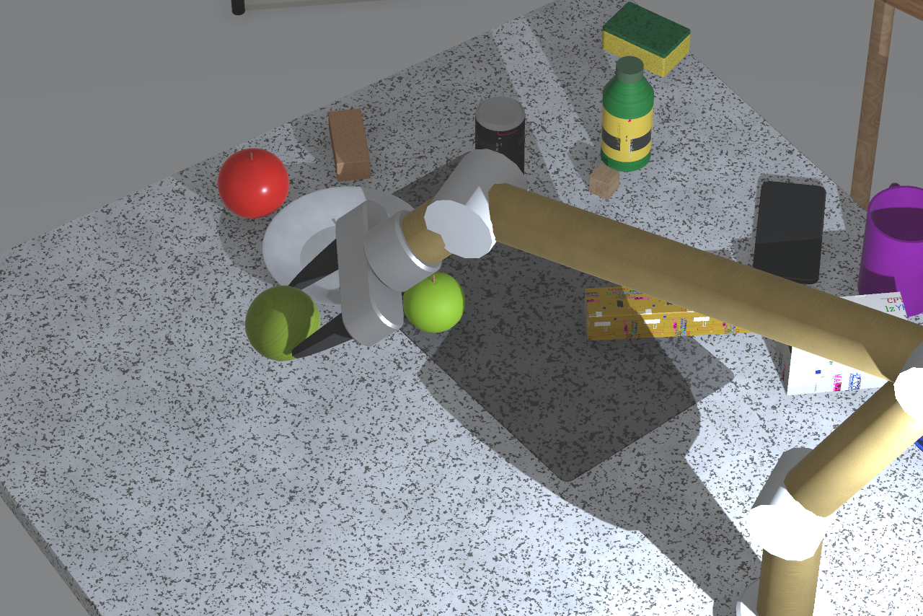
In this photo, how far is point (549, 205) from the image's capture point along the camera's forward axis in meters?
2.73

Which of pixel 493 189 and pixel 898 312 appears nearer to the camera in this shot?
pixel 493 189

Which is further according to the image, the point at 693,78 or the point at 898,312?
the point at 693,78

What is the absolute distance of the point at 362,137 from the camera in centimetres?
330.8

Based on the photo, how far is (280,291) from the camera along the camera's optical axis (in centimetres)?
288.8

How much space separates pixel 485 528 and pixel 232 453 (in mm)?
274

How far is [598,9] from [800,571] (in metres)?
0.96

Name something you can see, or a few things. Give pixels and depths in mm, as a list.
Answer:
- block [604,182]: 3264 mm
- sponge [646,38]: 3409 mm

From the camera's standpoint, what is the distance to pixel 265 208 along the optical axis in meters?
3.23

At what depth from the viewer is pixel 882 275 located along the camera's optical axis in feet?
10.24

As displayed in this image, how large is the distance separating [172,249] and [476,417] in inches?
15.99

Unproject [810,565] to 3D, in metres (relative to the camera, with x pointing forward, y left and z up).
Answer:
(2.760, -0.321, -0.238)

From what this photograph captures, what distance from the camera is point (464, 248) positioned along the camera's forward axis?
2.79 m

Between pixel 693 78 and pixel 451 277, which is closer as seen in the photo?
pixel 451 277

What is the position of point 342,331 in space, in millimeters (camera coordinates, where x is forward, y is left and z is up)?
(2834, 112, -22)

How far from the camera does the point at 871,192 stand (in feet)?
14.20

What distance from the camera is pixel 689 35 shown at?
342.3 cm

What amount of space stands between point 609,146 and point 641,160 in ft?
0.13
